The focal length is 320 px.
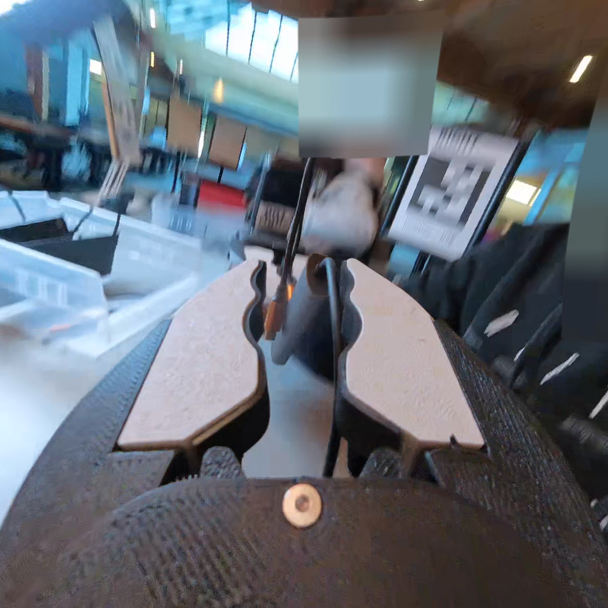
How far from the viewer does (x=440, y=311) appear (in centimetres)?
46.9

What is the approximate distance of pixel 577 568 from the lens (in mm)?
49

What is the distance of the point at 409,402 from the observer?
2.83 inches

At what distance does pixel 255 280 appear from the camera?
11.3 centimetres

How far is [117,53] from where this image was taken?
1.053m

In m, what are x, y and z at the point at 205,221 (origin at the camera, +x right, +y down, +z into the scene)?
(-0.251, -0.214, 0.805)

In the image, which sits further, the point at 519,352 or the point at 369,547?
the point at 519,352

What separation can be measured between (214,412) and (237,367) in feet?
0.042

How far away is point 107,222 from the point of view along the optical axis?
1.690ft

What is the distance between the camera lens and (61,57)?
446.4 cm

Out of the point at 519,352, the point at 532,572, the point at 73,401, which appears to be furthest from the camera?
the point at 519,352

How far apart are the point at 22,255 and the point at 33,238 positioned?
18.0 cm

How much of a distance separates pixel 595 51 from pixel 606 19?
0.552m

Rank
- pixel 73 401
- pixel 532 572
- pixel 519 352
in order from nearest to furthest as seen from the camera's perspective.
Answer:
1. pixel 532 572
2. pixel 73 401
3. pixel 519 352

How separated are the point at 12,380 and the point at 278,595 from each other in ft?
1.213

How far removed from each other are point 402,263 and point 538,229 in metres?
0.624

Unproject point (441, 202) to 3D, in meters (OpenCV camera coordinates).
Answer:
(0.343, -0.256, 0.790)

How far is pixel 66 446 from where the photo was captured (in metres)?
0.063

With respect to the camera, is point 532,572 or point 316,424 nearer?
point 532,572

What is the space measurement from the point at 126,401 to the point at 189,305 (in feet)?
0.115

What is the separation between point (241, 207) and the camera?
4.491 feet

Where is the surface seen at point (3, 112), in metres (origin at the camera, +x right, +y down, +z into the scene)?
(-2.940, -1.887, 3.035)
